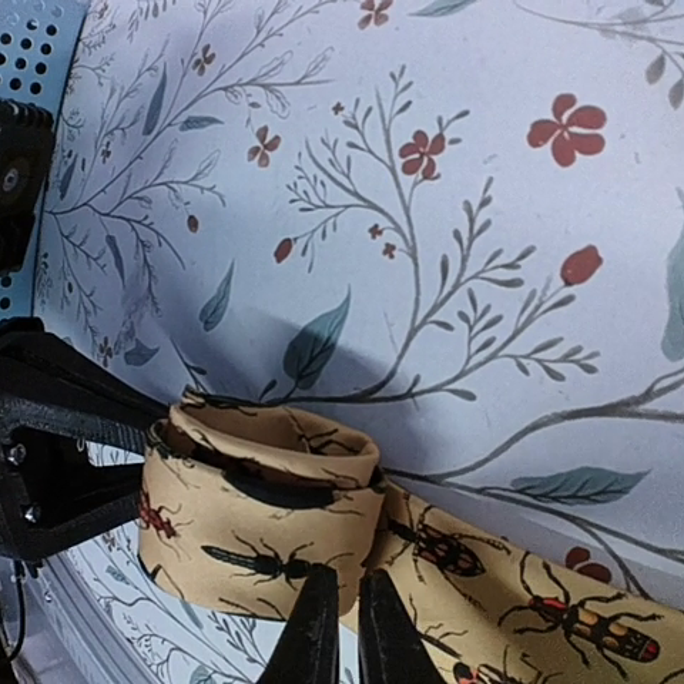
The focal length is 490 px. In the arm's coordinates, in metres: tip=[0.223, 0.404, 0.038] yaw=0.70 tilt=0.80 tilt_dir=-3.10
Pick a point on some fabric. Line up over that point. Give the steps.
Fabric: at (258, 495)
Where the gripper would land: (404, 553)
Gap right in the picture ≈ -0.015 m
Gap up in the picture ≈ 0.021 m
Picture right, in the arm's axes = (cos(yaw), sin(yaw)) = (cos(0.70), sin(0.70)) = (0.765, 0.644)
Picture up, in the arm's axes = (-sin(yaw), cos(yaw)) = (-0.644, 0.765)
Move = gap right × picture right + gap up × picture up = -0.015 × (0.765, 0.644) + 0.021 × (-0.644, 0.765) = (-0.025, 0.006) m
Goal = tip + move = (0.223, 0.404) + (-0.025, 0.006) = (0.198, 0.410) m
Distance to move = √((-0.025)² + 0.006²) = 0.026 m
Already lined up (within 0.02 m)? 0.026 ≥ 0.02, so no
